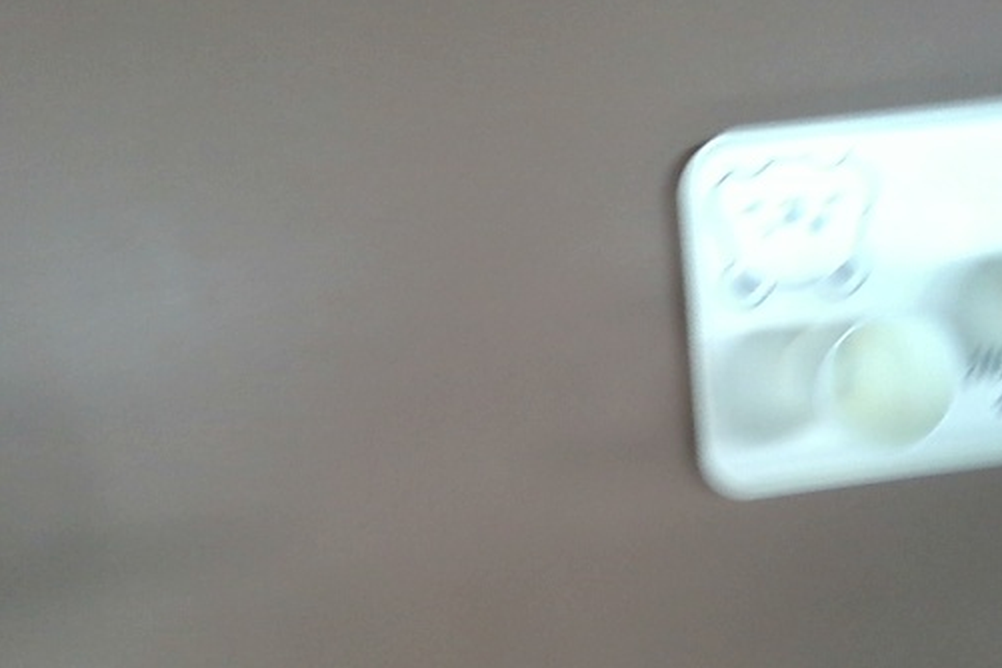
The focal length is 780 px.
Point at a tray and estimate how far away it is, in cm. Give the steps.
Position in the image: (991, 169)
Endpoints: (904, 111), (947, 472)
Size in the image = sqrt((947 - 904)**2 + (472 - 111)**2) = 364 px
Real size ~ 23.0 cm
Distance from the camera = focal length * real size / size in the image = 780 * 23.0 / 364 = 49.3 cm
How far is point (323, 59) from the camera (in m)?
0.444
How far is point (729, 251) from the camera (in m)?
0.473
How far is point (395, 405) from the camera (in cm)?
48.1
